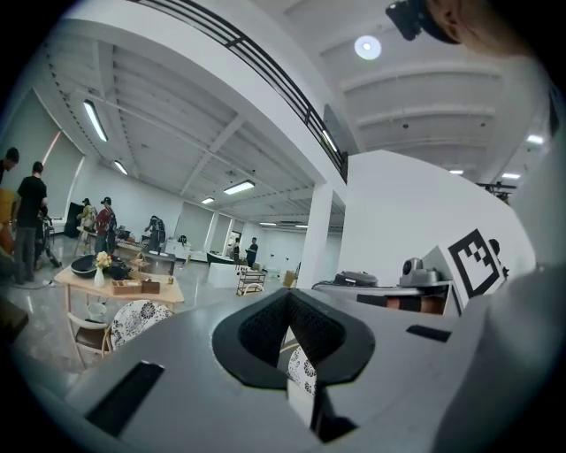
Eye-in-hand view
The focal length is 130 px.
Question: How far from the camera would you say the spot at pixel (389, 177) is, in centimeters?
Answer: approximately 221.3 centimeters

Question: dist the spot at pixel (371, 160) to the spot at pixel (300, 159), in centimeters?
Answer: approximately 207.0 centimeters

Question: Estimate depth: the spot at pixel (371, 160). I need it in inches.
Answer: approximately 99.1 inches

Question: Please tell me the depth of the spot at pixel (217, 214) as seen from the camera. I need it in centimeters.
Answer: approximately 509.1 centimeters

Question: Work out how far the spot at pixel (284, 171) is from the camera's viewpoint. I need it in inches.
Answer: approximately 91.2 inches

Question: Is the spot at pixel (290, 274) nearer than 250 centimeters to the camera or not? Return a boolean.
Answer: false

